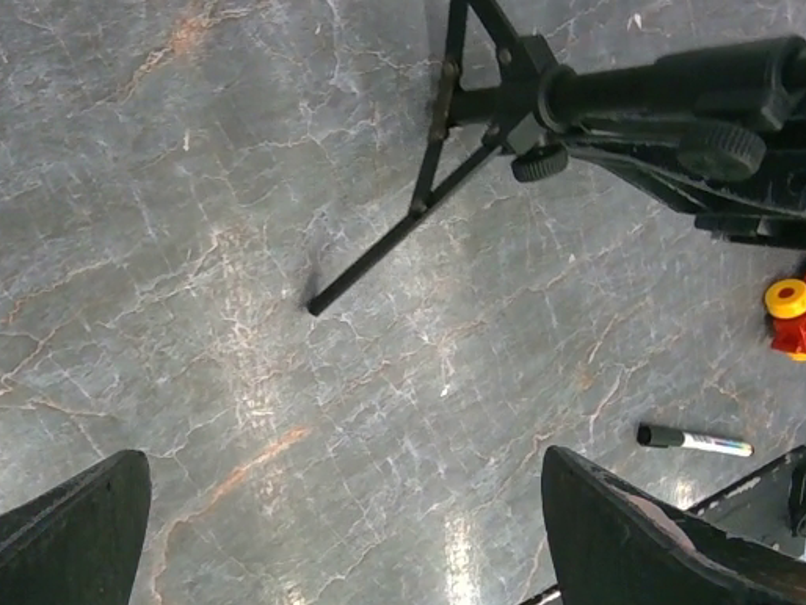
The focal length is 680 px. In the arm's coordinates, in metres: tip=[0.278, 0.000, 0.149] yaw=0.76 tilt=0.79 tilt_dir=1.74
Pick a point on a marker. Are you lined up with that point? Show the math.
Marker: at (660, 438)
Spot straight below the gripper: (169, 347)
Error right in the picture ~ 0.318 m
Error up in the picture ~ -0.097 m
Picture right, in the arm's axes = (cos(yaw), sin(yaw)) = (cos(0.76), sin(0.76)) = (0.725, 0.689)
Picture up, in the arm's axes = (-sin(yaw), cos(yaw)) = (-0.689, 0.725)
Move = error right * picture right + error up * picture up = 0.318 * (0.725, 0.689) + (-0.097) * (-0.689, 0.725) = (0.297, 0.149) m
Target = tip + move = (0.278, 0.000) + (0.297, 0.149) = (0.575, 0.149) m
Distance to move = sqrt(0.297**2 + 0.149**2) = 0.332 m
Lined up (within 0.02 m)? 0.332 >= 0.02, so no
